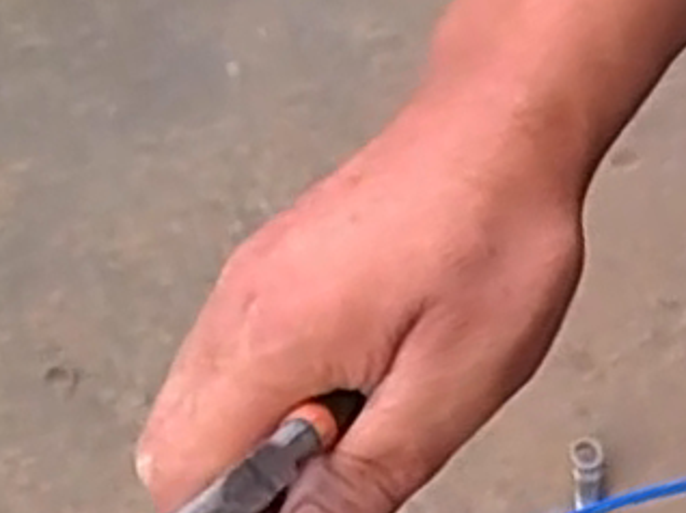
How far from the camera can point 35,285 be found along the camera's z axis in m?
0.730

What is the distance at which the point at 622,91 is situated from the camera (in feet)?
1.196

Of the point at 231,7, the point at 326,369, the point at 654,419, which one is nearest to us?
the point at 326,369

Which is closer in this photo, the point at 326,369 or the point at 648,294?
the point at 326,369

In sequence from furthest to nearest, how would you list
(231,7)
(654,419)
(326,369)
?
(231,7) > (654,419) > (326,369)

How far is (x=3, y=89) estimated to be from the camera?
0.787m

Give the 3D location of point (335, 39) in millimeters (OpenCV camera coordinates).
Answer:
(-4, -117, 768)

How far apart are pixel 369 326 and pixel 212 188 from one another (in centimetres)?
41.0

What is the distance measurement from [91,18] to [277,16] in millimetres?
104

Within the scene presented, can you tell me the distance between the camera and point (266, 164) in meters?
0.734

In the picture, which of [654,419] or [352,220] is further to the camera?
[654,419]

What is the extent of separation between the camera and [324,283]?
337 millimetres

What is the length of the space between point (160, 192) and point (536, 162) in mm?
414

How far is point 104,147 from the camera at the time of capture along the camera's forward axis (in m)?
0.761

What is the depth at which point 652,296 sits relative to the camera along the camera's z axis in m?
0.695

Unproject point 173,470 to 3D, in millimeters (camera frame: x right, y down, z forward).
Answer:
(-41, 52, 345)

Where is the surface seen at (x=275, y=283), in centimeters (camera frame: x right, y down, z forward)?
(-1.6, 0.7, 34.4)

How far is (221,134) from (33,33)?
0.127 metres

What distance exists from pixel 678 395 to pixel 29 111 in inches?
14.86

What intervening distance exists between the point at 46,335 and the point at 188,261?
0.080 meters

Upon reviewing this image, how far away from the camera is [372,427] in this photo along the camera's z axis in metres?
0.338

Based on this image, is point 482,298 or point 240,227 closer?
point 482,298

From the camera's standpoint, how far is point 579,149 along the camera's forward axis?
0.361 meters
